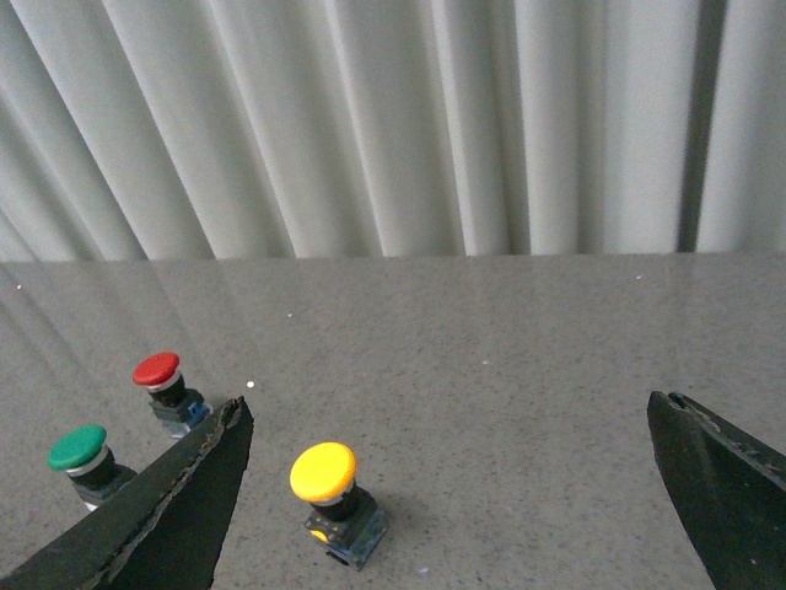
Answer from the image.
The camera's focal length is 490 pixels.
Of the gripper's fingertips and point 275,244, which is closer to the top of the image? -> point 275,244
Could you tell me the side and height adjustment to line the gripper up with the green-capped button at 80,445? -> 22.6 centimeters to the left, 18.5 centimeters down
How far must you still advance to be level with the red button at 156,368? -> 24.6 centimeters
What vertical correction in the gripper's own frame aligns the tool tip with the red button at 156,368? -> 18.1 centimeters down
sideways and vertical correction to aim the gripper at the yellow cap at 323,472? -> 4.7 centimeters to the left, 14.9 centimeters down
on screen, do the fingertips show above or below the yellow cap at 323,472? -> above
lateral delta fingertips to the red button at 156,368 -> 20.6 centimeters to the left
